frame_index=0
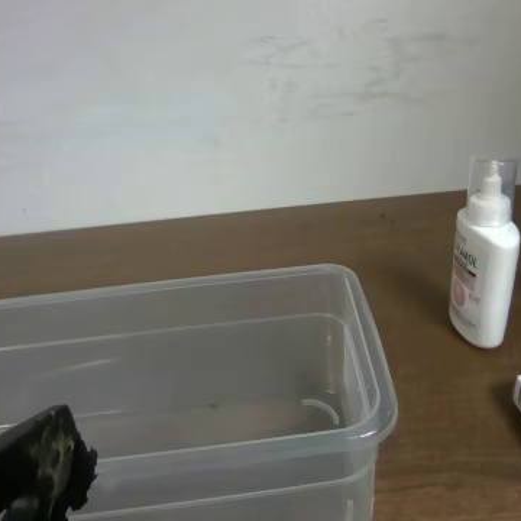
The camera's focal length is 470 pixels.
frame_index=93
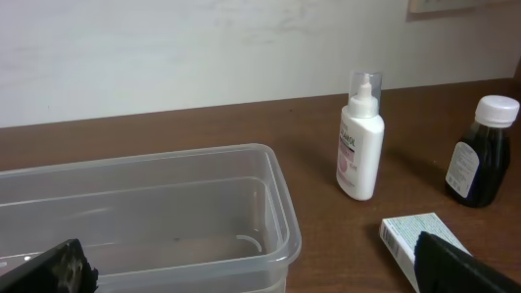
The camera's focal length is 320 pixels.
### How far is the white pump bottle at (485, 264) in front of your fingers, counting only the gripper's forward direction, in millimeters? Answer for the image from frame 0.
219 millimetres

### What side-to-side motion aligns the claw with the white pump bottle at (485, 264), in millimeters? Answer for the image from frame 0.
right 123 millimetres

